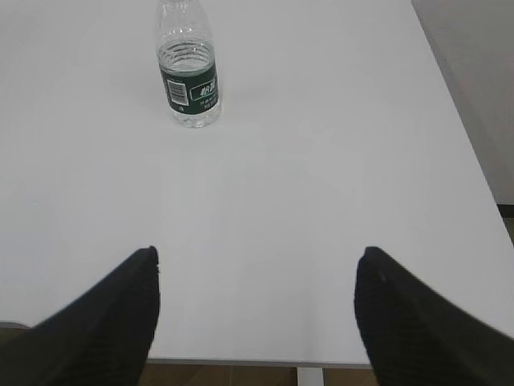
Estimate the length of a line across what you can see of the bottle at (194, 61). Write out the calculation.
Real size ≈ 5.7 cm
Opposite edges: (159, 66), (214, 59)
Apparent size = sqrt((214 - 159)^2 + (66 - 59)^2) = 55 px
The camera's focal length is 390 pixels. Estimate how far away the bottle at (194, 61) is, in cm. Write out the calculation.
Distance from the camera = focal length * real size / apparent size = 390 * 5.7 / 55 = 40.4 cm
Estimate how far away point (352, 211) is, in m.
0.385
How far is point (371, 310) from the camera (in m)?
0.103
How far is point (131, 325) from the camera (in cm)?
9.1
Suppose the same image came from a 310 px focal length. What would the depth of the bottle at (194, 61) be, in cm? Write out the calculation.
Distance from the camera = focal length * real size / apparent size = 310 * 5.7 / 55 = 32.1 cm
